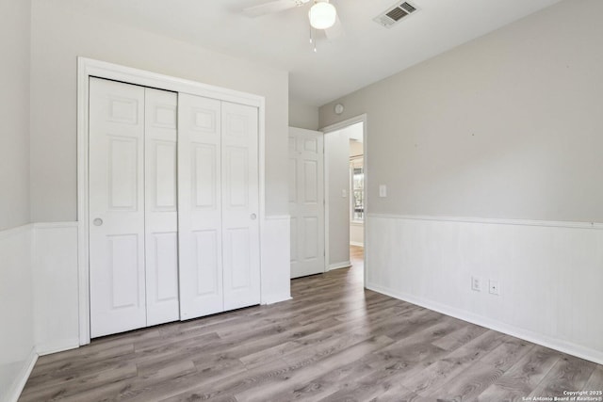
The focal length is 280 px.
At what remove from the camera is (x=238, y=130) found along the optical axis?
2.83 metres

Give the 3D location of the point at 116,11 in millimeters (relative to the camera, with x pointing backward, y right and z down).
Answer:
(-2135, -1421, -1453)

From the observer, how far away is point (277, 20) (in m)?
2.26

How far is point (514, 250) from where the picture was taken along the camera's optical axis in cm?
227

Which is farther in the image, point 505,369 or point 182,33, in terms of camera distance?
point 182,33

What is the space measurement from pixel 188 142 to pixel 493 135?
268 centimetres

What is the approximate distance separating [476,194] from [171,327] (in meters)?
2.95

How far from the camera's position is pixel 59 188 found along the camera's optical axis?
204 centimetres

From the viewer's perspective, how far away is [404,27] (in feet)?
7.70

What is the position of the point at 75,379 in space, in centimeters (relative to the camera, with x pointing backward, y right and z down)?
(-170, -138, 109)

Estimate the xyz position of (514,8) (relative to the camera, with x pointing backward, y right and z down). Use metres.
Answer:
(-2.12, 1.62, -1.46)

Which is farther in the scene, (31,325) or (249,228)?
(249,228)

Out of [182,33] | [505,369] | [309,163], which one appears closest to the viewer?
[505,369]

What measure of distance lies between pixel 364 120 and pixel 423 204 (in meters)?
1.33

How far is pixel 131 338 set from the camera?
7.27 ft

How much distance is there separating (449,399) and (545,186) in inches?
66.5

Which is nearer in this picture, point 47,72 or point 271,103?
point 47,72

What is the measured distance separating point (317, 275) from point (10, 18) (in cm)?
383

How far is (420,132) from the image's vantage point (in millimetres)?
2951

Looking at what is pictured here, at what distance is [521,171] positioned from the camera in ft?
7.32

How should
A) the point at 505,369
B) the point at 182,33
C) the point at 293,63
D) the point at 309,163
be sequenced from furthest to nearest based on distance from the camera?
1. the point at 309,163
2. the point at 293,63
3. the point at 182,33
4. the point at 505,369

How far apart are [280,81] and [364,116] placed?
1.16m

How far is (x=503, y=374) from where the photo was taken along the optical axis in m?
1.74
